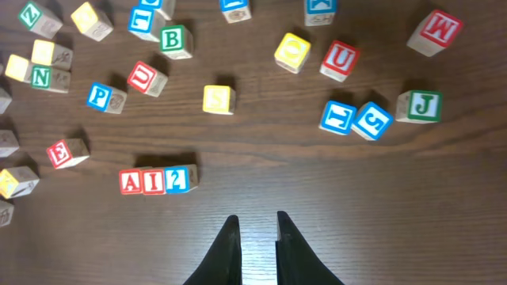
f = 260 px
Question: So in this shot, is the blue-edged block located at (338, 115) right or left of the yellow cube located at (219, 101)?
Answer: right

Question: Estimate the width of the blue-edged block located at (338, 115): is it above 7 centimeters?
Answer: no

